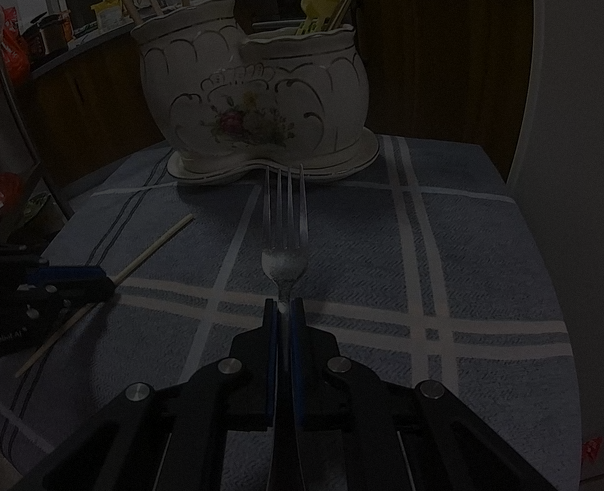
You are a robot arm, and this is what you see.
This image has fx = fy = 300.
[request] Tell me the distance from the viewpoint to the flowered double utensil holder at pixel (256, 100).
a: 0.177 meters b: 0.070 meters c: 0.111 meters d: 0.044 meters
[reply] a
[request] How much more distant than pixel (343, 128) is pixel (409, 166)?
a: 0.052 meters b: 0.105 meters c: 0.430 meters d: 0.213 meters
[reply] a
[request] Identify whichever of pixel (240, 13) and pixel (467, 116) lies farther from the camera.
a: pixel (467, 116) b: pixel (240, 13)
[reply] b
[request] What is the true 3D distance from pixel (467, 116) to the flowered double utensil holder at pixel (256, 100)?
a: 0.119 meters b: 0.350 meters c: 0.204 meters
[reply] b
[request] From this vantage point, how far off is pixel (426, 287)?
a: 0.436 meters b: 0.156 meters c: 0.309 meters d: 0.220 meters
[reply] b
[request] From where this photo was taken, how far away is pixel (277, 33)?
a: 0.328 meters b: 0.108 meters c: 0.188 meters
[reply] c
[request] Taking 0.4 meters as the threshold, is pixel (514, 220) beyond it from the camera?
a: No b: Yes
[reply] a
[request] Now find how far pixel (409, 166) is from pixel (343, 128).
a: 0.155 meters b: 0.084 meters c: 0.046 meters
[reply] b
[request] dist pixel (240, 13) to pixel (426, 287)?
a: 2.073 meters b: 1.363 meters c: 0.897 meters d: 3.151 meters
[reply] b
